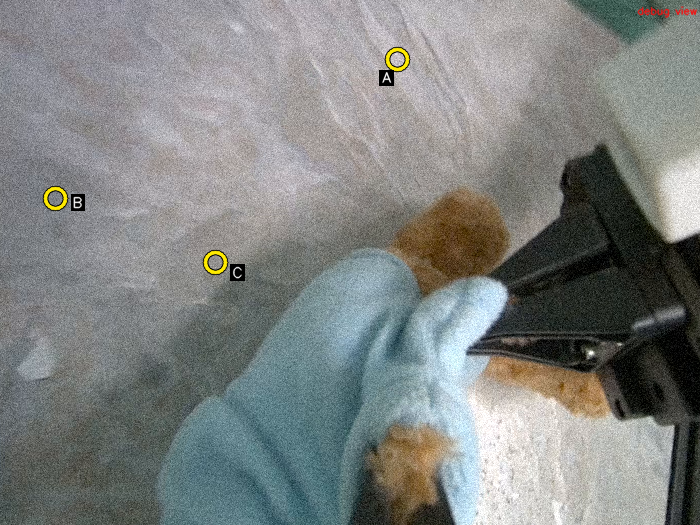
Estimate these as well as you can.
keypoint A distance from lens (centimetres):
30.5
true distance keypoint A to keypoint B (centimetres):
26.6
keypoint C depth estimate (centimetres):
22.7
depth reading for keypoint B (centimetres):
22.5
